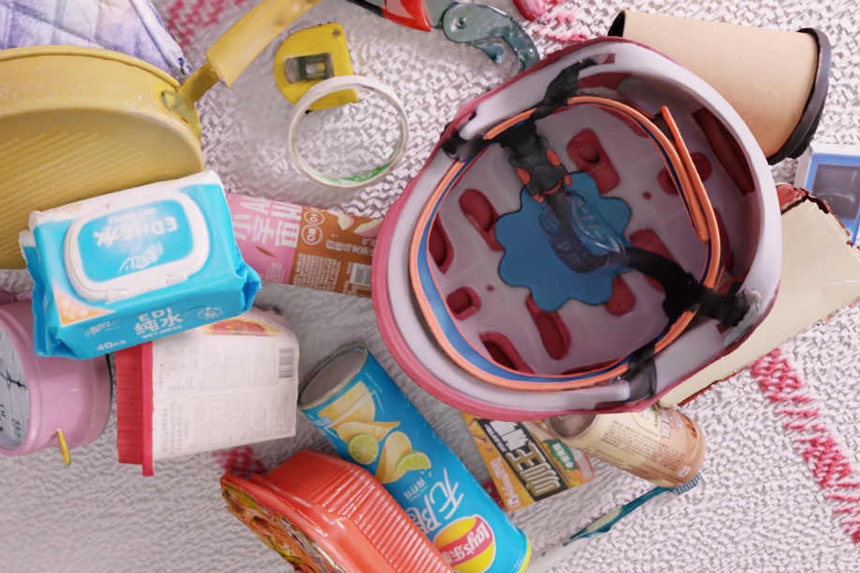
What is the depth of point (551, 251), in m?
0.486
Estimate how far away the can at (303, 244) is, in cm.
61.7
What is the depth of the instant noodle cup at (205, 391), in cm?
61.9
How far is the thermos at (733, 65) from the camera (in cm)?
57.9
